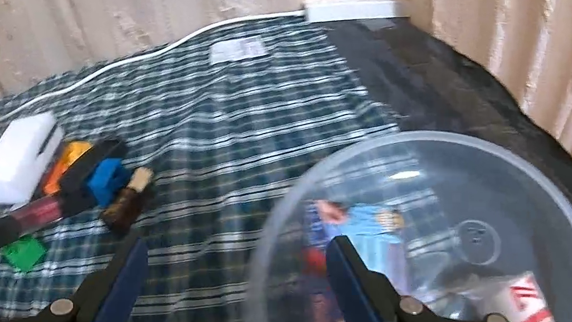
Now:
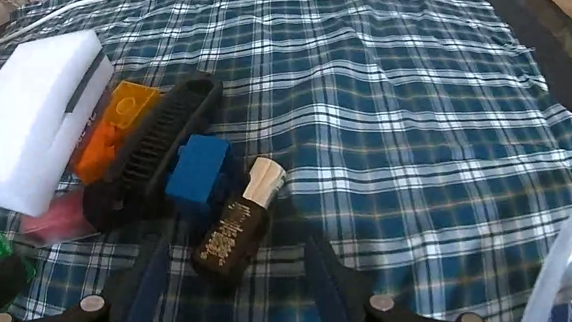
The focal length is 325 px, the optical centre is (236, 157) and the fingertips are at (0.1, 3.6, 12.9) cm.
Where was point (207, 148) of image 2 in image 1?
[109, 164]
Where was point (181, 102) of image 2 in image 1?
[101, 148]
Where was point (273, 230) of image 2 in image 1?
[146, 205]
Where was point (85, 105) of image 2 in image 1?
[49, 151]
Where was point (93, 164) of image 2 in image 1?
[54, 184]
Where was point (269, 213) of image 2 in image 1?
[142, 195]
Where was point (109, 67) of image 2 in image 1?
[62, 131]
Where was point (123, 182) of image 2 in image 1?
[67, 184]
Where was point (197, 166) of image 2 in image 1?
[104, 172]
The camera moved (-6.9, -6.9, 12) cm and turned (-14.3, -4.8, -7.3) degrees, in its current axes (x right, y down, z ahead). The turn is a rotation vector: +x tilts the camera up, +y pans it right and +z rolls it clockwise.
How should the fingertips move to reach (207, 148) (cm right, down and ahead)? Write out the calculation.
Match in image 1: (109, 164)
Lens distortion: small
Corrected for the turn = (109, 164) rotated by (14.3, 4.8, 7.3) degrees = (141, 68)
Parallax in y = 68 - 148 = -80 px
Pixels from centre = 68 - 157 = -89 px
Depth = (focal length * move down - pixels from centre * move ahead) / parallax = (325 * (-6.9) - (-89) * 12) / (-80) = (-2242.5 - (-1068)) / (-80) = -1174.5 / (-80) = 14.7 cm
Right of the camera = (x - centre x) * depth / focal length = (207 - 236) * 14.7 / 325 = -1.3 cm
Down from the camera = (y - centre y) * depth / focal length = (148 - 157) * 14.7 / 325 = -0.4 cm
Offset = (right, down, depth) - fingertips = (-1.3, -0.4, 14.7) - (0.1, 3.6, 12.9) = (-1.4, -4.0, 1.8) cm
Is that point where the fingertips would close? no
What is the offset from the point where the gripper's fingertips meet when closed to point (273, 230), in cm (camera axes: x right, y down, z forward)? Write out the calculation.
Match in image 1: (146, 205)
Lens distortion: small
Corrected for the turn = (146, 205) rotated by (14.3, 4.8, 7.3) degrees = (175, 114)
Parallax in y = 114 - 230 = -116 px
Pixels from centre = 114 - 157 = -43 px
Depth = (focal length * move down - pixels from centre * move ahead) / parallax = (325 * (-6.9) - (-43) * 12) / (-116) = (-2242.5 - (-516)) / (-116) = -1726.5 / (-116) = 14.9 cm
Right of the camera = (x - centre x) * depth / focal length = (273 - 236) * 14.9 / 325 = 1.7 cm
Down from the camera = (y - centre y) * depth / focal length = (230 - 157) * 14.9 / 325 = 3.3 cm
Offset = (right, down, depth) - fingertips = (1.7, 3.3, 14.9) - (0.1, 3.6, 12.9) = (1.6, -0.3, 2.0) cm
Is that point where the fingertips would close? no
